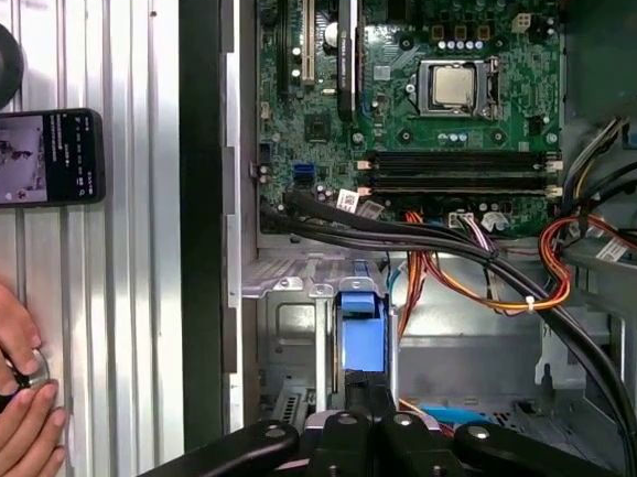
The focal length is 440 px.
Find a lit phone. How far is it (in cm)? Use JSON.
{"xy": [43, 159], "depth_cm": 36.1}
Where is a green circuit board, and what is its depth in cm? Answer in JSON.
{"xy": [429, 58], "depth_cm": 34.8}
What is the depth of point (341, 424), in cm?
11.0
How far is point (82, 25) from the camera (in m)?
0.369
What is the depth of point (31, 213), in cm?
37.6
